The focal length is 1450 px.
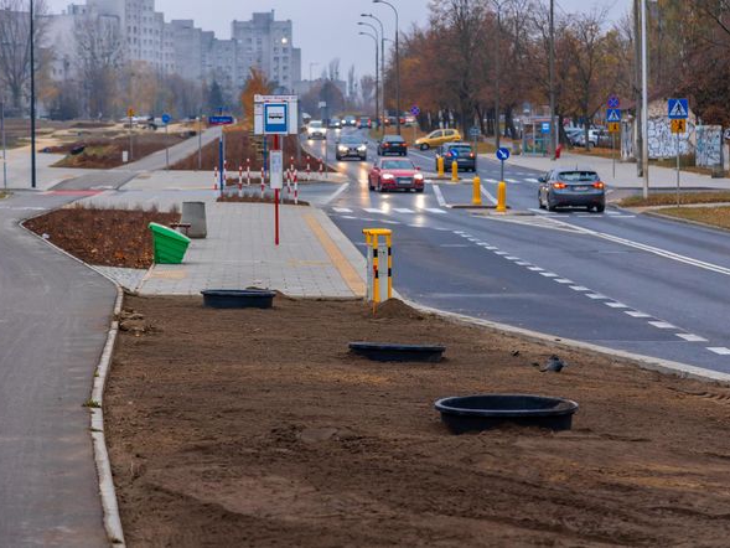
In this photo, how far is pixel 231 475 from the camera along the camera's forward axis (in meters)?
7.98

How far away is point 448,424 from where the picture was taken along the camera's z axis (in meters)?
9.35

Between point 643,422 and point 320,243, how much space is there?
19.8 metres

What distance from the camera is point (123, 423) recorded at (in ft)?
32.1

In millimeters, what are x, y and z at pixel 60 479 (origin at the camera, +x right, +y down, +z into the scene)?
(-1663, 1119, 7899)

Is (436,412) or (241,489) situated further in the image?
(436,412)

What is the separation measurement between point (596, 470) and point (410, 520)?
163 cm

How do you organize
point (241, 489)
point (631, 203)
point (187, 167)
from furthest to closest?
point (187, 167)
point (631, 203)
point (241, 489)

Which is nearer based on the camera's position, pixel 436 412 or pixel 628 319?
pixel 436 412

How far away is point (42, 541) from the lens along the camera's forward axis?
6.61 meters

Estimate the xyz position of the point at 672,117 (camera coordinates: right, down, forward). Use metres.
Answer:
(8.65, -4.41, 40.63)

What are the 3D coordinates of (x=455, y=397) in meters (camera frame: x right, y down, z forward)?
(0.65, 0.88, 10.37)

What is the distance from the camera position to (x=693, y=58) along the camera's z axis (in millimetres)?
51323

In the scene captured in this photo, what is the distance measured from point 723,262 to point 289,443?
19.2 metres

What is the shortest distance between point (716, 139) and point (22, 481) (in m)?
61.6

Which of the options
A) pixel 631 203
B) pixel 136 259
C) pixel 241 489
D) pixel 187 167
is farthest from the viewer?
pixel 187 167

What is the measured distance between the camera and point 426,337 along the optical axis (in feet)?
50.8

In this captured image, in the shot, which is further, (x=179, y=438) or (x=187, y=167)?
(x=187, y=167)

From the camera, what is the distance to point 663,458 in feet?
28.3

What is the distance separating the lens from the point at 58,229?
30.6 metres

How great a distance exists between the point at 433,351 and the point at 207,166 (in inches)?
2562

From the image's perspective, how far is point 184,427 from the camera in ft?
31.4

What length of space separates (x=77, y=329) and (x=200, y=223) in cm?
1560
